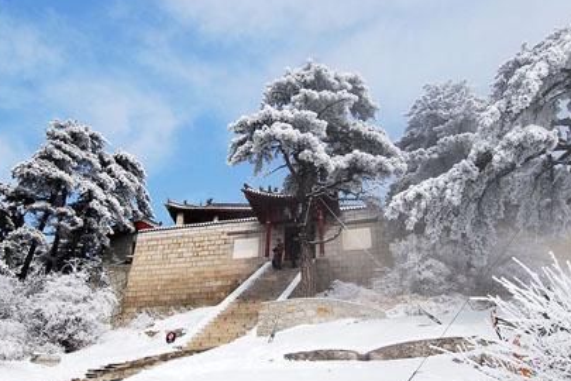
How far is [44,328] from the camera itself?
12.9m

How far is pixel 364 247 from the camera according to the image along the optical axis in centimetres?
1963

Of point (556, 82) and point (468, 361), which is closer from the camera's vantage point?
point (468, 361)

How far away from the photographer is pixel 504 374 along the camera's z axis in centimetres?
271

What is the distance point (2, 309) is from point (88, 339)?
221cm

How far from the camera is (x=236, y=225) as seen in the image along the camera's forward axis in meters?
21.7

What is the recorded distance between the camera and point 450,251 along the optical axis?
50.4 ft

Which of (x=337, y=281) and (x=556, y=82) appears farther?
(x=337, y=281)

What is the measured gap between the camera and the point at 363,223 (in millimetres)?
19881

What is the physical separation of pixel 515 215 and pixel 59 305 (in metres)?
13.0

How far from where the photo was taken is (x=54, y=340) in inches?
505

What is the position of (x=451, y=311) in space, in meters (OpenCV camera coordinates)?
(3.88, 2.80, 11.97)

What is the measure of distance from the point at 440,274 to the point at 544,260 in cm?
351

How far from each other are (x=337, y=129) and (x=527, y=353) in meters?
15.3

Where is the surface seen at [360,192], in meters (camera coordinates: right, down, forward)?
(2.37, 0.06, 16.12)

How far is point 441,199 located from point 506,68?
4.32 meters

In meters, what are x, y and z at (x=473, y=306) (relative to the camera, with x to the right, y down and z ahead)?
(4.54, 2.81, 12.42)

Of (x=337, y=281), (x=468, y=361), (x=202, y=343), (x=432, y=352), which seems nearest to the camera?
(x=468, y=361)

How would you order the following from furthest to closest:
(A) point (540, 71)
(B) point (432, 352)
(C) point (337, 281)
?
(C) point (337, 281) → (A) point (540, 71) → (B) point (432, 352)

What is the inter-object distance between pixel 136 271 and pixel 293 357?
15.1 m

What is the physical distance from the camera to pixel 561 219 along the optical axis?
1285cm

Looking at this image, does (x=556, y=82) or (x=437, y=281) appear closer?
(x=556, y=82)

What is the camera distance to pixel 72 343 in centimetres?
1308
